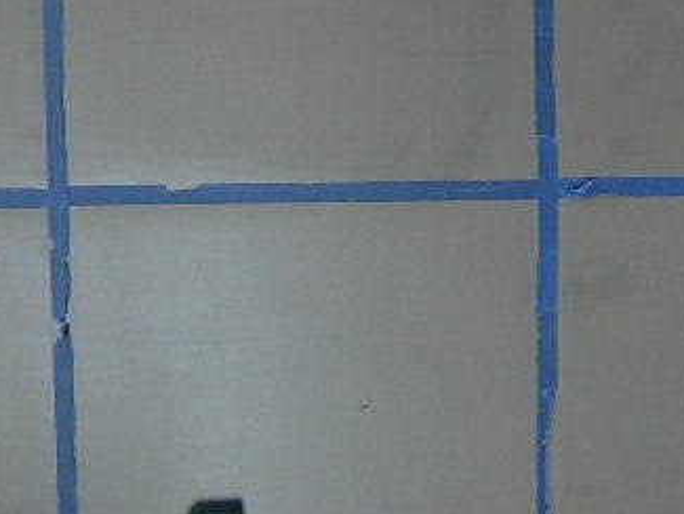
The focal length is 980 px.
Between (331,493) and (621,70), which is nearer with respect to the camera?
(621,70)

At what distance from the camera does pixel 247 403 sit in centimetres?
51.0

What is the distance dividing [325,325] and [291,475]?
3.07 inches

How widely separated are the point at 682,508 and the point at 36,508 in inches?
12.86

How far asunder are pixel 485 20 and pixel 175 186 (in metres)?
0.175

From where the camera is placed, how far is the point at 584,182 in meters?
0.472

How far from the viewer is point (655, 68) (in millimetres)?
460

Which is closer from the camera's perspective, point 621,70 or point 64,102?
point 621,70

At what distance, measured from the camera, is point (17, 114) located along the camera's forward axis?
1.654 feet

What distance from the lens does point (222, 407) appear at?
0.512m

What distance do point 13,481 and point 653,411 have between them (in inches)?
12.79

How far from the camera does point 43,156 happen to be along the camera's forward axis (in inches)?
19.90

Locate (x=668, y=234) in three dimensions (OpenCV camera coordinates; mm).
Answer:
(161, -10, 470)

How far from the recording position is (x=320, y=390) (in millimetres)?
504

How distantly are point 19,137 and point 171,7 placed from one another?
0.328ft

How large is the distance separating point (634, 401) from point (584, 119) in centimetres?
14.4

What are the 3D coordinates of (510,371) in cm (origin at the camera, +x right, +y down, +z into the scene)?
(8.4, 5.7, 49.0)

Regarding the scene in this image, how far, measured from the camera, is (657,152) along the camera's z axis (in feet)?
1.527

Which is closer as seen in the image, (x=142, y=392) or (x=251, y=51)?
(x=251, y=51)

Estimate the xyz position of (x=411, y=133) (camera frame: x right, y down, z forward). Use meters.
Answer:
(0.034, -0.061, 0.480)

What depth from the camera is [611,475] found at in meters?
0.491
